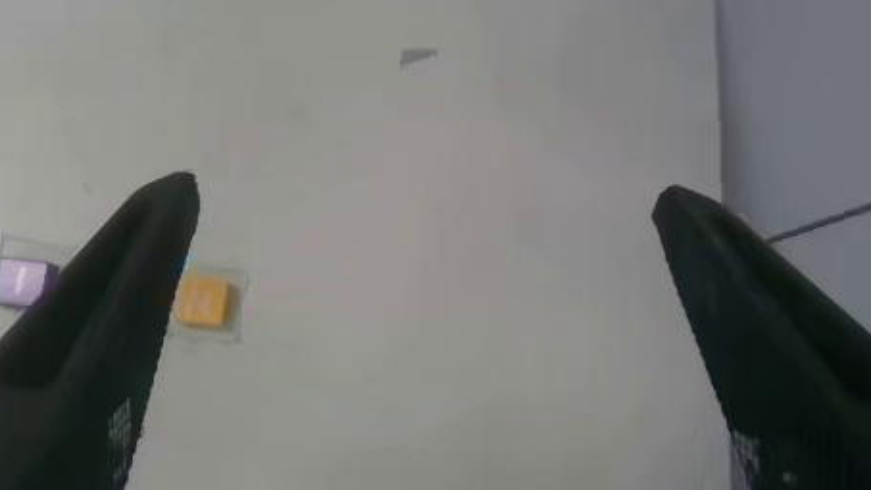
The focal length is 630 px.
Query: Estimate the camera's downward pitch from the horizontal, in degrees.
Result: 73
